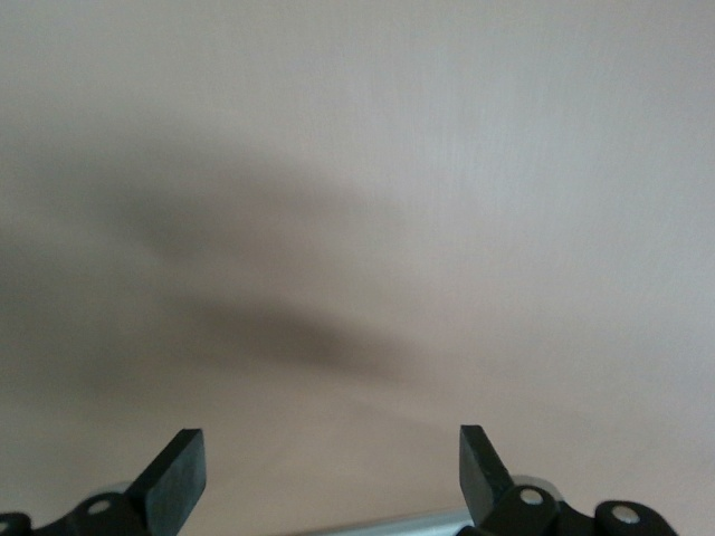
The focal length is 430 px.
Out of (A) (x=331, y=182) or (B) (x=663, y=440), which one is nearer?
(A) (x=331, y=182)

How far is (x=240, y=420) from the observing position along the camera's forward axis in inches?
9.25

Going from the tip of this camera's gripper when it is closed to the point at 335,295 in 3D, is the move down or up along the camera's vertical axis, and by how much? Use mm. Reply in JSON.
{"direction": "up", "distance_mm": 51}

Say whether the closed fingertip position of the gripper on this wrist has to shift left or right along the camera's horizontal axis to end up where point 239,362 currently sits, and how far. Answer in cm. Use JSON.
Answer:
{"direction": "left", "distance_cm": 5.3}

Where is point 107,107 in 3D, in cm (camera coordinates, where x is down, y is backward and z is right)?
(-7.3, -18.9, -11.2)

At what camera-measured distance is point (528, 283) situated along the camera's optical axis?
221mm

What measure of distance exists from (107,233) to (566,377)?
24.8 centimetres

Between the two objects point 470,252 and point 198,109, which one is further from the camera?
point 470,252

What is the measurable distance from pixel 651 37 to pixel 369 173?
13.9 cm

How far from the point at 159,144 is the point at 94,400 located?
13.9 centimetres

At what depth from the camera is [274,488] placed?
0.248 meters

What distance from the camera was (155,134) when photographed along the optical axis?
0.193 metres

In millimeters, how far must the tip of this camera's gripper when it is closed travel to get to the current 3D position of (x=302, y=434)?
83

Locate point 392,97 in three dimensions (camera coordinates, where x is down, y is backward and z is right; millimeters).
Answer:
(-79, -194, 14)

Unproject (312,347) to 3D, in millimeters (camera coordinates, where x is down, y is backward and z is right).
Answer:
(39, -225, -25)

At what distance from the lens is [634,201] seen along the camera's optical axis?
212 millimetres

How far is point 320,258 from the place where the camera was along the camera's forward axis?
212mm

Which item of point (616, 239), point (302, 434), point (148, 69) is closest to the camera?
point (148, 69)

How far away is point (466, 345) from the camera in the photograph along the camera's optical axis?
229mm

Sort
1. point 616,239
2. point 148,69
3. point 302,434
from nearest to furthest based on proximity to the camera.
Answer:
point 148,69, point 616,239, point 302,434

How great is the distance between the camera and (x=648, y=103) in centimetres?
19.9

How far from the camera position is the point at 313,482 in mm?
249

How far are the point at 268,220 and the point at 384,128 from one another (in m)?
0.069

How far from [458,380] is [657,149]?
0.150m

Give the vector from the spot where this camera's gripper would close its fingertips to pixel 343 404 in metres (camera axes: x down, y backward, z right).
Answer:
(0.010, -0.071, 0.001)

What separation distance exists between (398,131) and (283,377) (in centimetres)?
13.8

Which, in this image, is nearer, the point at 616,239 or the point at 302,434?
the point at 616,239
